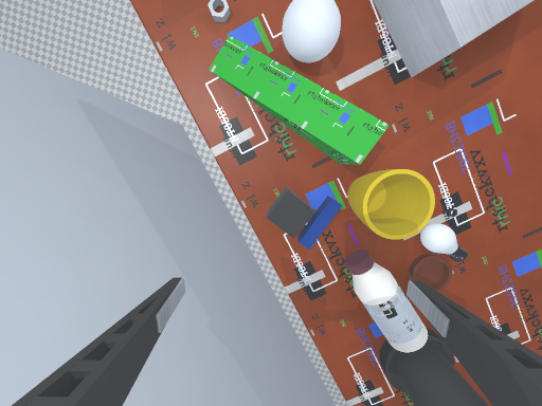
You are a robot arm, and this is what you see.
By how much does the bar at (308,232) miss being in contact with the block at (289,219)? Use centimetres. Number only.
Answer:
1.0
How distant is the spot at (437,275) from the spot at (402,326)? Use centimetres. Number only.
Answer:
8.9
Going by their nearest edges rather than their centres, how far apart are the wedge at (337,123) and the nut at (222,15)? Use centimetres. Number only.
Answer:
1.3
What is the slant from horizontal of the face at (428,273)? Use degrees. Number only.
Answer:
0
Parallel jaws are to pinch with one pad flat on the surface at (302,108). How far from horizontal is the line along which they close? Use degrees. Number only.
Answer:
71
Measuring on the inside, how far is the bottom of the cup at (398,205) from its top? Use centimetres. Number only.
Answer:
6.7
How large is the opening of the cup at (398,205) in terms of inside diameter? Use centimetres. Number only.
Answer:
5.8
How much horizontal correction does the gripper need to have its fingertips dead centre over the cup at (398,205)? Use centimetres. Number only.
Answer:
10.8
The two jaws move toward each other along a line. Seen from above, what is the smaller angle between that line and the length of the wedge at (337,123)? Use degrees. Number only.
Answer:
34
